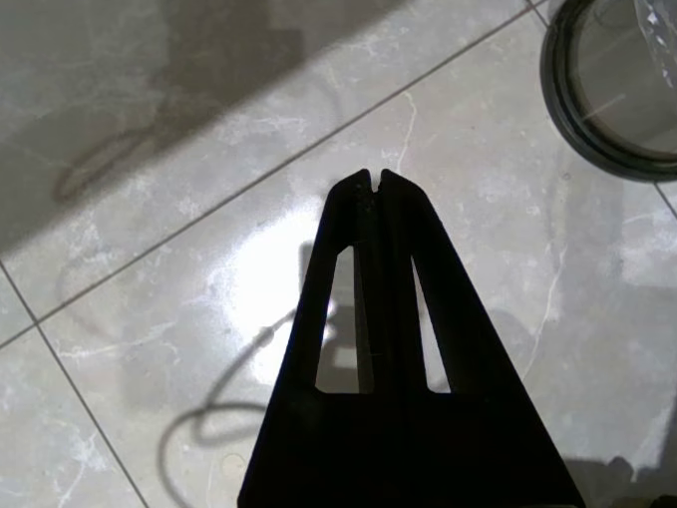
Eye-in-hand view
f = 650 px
Q1. what depth is the surface at (x=606, y=134) at
Roughly is fine.
A1. About 66 cm

Q2. What distance separates the surface at (x=606, y=134) from the surface at (x=659, y=289)? Roughly is fine.
A2. About 17 cm

Q3. What distance separates the surface at (x=494, y=150) from the surface at (x=462, y=11)? Roughly is fine.
A3. About 15 cm

Q4. How far is the surface at (x=516, y=255) from me, looking through this camera? Roughly is fine.
A4. About 67 cm

